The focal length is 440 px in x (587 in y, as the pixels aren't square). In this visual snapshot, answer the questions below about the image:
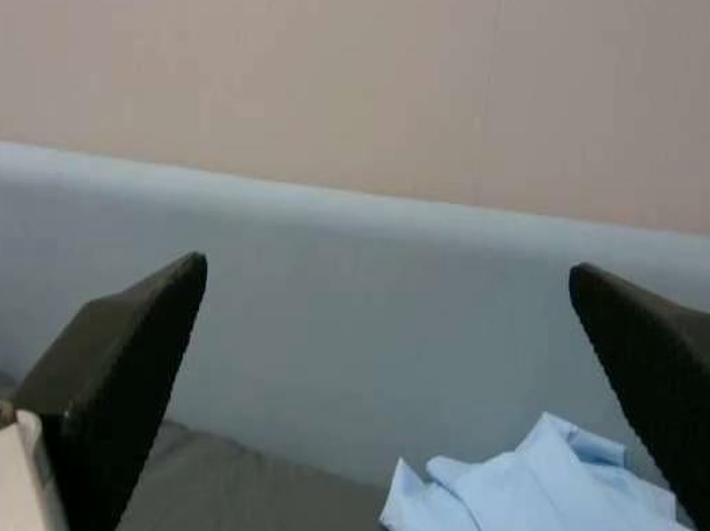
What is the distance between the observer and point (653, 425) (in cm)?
9.3

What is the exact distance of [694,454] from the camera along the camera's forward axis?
0.082 m

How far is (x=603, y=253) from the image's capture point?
0.391 meters

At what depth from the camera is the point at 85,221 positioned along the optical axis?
465 mm

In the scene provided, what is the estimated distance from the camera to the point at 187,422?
81.5cm

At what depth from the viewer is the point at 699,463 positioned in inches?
3.21

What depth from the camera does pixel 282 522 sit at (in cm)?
64.9
